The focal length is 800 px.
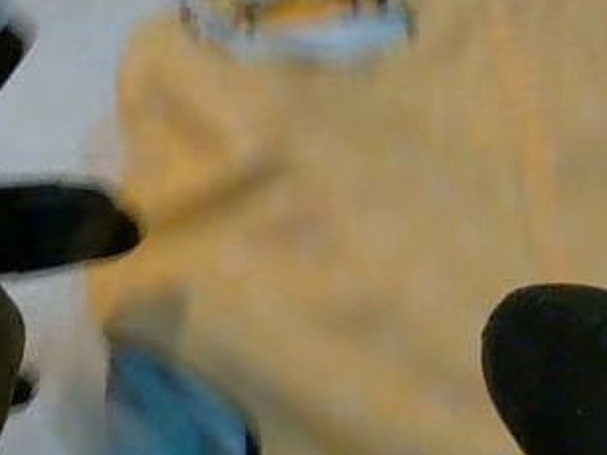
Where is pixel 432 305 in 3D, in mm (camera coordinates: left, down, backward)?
(-44, 28, -292)

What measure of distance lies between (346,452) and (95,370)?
4.69 inches

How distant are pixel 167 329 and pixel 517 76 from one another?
0.688 ft

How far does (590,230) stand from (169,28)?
0.822 feet

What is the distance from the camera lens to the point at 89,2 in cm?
63.7

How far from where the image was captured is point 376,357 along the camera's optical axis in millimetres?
285

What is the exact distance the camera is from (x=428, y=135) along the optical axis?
367 mm

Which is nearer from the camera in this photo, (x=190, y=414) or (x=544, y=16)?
(x=190, y=414)

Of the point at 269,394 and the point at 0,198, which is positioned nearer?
the point at 0,198

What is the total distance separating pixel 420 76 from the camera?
1.355 ft

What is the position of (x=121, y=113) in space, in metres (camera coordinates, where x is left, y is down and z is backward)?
(0.095, -0.059, -0.411)

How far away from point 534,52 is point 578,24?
0.04 meters

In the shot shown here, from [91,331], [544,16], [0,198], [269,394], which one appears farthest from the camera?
[544,16]

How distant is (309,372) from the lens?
288mm

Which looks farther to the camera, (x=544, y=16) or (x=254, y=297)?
(x=544, y=16)

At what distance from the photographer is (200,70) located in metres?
0.40

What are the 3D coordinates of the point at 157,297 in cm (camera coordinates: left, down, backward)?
(6.0, 2.9, -32.2)

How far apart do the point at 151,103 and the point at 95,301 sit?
11.5cm

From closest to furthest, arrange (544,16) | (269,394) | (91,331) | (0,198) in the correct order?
(0,198)
(269,394)
(91,331)
(544,16)

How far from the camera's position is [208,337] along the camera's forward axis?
306mm

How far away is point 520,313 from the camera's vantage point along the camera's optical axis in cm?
10.1

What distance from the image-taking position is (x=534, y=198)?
1.058 ft

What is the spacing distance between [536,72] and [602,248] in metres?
0.13
